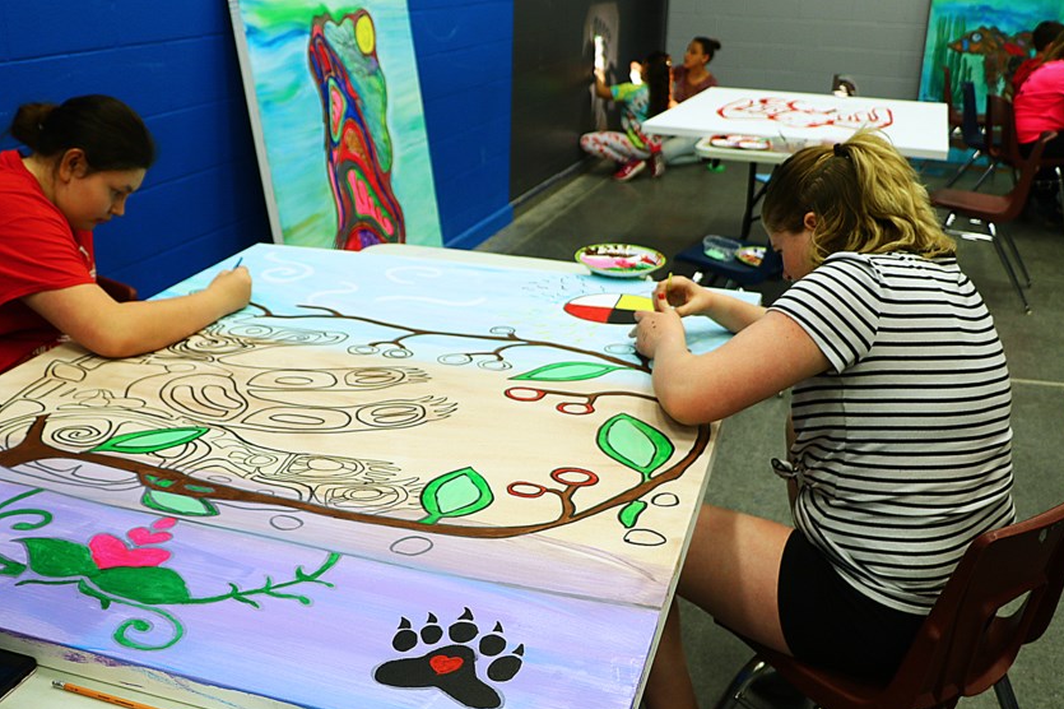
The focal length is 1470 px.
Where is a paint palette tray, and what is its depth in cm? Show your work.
Pixel: (619, 259)
Edges: (574, 256), (667, 262)
Size in pixels = √((667 - 574)² + (262 - 256)²) = 93 px
True size ≈ 22.1 cm
Depth = focal length × true size / size in pixels = 1470 × 22.1 / 93 = 349.3 cm
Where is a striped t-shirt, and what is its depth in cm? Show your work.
Pixel: (898, 421)
Edges: (891, 255), (911, 612)
Size in pixels = √((911 - 891)² + (612 - 255)²) = 358 px
True size ≈ 60.9 cm
Depth = focal length × true size / size in pixels = 1470 × 60.9 / 358 = 250.1 cm
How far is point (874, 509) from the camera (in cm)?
251.6
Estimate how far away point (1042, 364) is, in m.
4.409
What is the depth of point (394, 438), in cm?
249.8
